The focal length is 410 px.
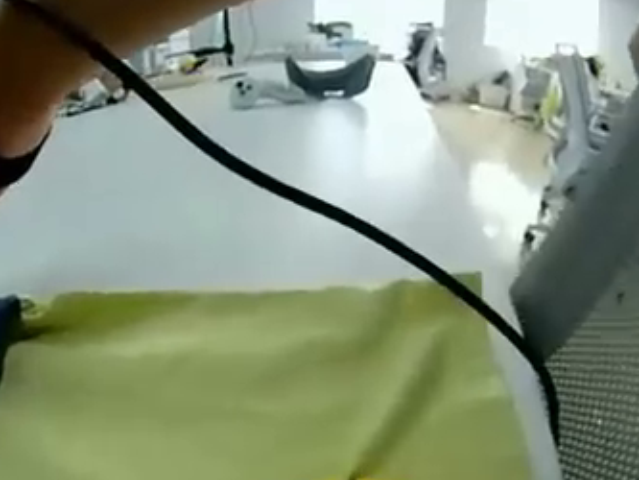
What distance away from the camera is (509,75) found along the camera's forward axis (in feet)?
14.569

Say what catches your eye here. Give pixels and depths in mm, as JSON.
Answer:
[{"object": "white table", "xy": [208, 181], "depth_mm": 349}]

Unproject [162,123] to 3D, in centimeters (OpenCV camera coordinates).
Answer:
(-26.0, -20.0, 62.8)

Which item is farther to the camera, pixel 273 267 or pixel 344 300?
pixel 273 267

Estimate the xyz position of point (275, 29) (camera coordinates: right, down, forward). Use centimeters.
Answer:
(-55.9, -265.1, 460.8)

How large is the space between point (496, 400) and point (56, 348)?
7.70 inches

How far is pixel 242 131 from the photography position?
51.8 cm

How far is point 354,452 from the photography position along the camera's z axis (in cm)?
11.8

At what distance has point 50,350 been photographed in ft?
0.525

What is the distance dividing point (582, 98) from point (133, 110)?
157.9 centimetres

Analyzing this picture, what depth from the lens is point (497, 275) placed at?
0.211 m

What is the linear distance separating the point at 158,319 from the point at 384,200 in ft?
0.607

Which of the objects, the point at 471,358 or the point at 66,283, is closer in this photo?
the point at 471,358

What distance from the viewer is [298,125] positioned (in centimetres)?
53.0

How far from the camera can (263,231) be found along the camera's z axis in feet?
0.855

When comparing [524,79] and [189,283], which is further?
[524,79]

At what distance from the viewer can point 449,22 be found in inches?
173.71

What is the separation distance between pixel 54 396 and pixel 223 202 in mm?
195
